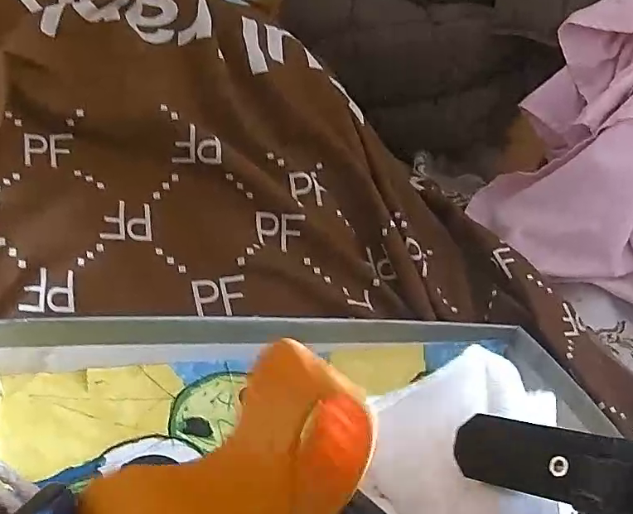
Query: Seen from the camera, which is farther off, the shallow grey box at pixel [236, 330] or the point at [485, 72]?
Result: The point at [485, 72] is farther.
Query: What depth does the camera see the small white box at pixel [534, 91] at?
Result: This photo doesn't show any small white box.
